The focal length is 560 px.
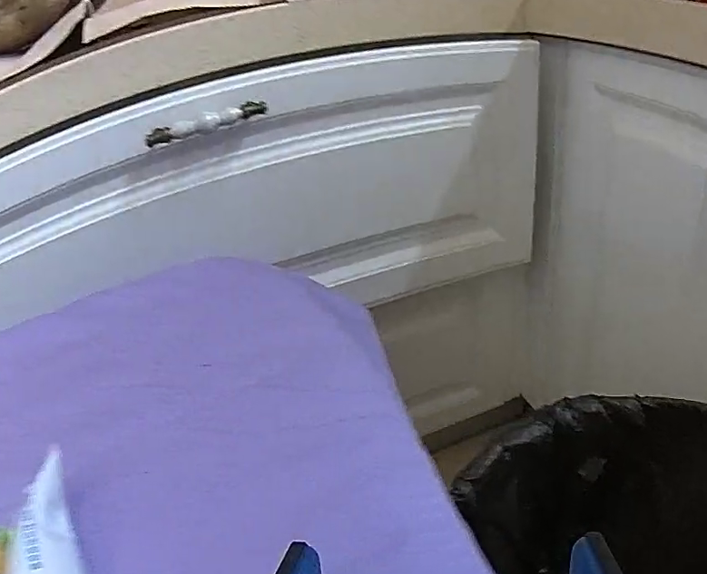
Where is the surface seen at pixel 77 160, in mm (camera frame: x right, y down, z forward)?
(-271, -136, 493)

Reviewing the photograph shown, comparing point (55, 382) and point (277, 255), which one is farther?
point (277, 255)

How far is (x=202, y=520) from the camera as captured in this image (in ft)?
0.615

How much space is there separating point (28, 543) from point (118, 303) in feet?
0.707

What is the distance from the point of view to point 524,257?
74.7 centimetres

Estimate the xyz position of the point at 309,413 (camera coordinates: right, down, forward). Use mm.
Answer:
(-19, 52, 230)

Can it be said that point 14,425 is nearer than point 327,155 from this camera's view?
Yes

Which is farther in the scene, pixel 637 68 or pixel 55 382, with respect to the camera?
pixel 637 68

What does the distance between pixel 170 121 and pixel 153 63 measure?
0.070m

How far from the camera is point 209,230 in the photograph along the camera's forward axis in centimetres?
57.6

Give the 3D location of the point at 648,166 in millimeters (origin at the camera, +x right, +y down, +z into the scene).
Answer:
(307, -145, 534)

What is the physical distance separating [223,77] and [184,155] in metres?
0.090

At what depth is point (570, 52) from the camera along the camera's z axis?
595mm

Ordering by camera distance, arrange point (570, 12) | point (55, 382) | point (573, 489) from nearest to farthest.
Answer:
1. point (55, 382)
2. point (573, 489)
3. point (570, 12)

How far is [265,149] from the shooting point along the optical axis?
1.844ft

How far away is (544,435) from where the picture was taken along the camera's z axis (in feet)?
0.993

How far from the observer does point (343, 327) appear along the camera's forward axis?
0.992 ft

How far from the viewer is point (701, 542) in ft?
0.941

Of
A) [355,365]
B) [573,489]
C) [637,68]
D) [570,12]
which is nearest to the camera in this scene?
[355,365]

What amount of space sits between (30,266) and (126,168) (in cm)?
14.1

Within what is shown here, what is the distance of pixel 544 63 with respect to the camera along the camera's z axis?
0.642 meters

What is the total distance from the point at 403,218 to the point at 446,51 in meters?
0.204

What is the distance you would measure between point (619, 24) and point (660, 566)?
509 millimetres
